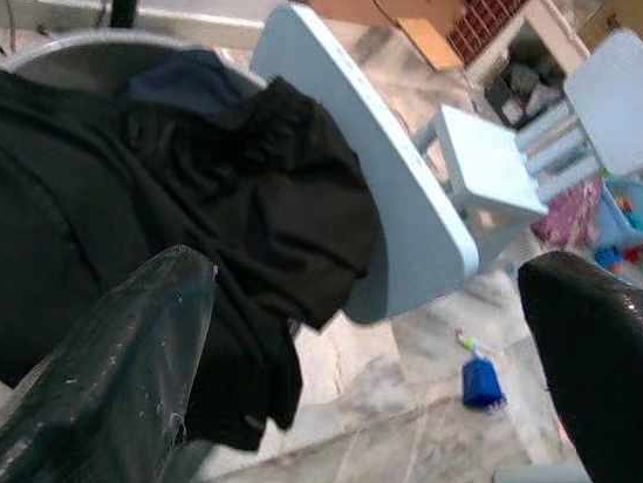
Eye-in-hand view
the spot at [296, 190] camera range - 19.0 inches
nearer to lens (the spot at [617, 303] / the spot at [620, 130]) - the spot at [617, 303]
nearer item, the spot at [298, 320] vs the spot at [527, 162] - the spot at [298, 320]
